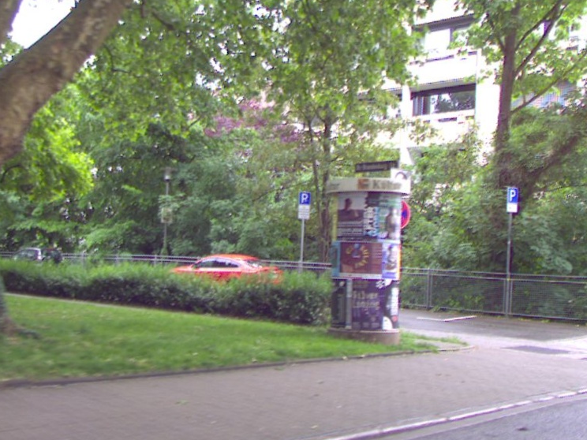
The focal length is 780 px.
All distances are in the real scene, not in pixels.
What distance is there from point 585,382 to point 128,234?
26.5m

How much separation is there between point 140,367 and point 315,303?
30.1ft

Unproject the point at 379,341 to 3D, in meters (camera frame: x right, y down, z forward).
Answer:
(1.42, 2.01, 13.79)

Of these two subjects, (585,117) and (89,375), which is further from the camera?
(585,117)

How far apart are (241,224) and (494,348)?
16.0m

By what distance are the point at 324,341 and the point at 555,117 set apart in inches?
616

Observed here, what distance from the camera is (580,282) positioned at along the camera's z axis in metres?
25.6

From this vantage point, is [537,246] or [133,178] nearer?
[537,246]

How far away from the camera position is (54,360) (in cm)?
853

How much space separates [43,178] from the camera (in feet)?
85.4

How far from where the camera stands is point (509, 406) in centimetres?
919

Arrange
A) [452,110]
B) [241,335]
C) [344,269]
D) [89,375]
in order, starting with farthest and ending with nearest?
[452,110]
[344,269]
[241,335]
[89,375]

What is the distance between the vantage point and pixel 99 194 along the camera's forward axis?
118 feet

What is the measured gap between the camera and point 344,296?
46.2ft

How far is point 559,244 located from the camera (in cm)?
2514

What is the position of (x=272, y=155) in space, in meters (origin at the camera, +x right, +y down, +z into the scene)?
(-0.80, -2.14, 27.74)

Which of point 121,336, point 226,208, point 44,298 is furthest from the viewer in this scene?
point 226,208

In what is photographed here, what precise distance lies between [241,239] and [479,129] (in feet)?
54.7

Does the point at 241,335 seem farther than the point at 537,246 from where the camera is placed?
No

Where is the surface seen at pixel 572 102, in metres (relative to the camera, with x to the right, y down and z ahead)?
(7.32, -2.99, 22.87)

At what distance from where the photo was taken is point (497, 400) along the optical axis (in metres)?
9.32

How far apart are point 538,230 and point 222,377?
15.7 m

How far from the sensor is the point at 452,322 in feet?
65.5
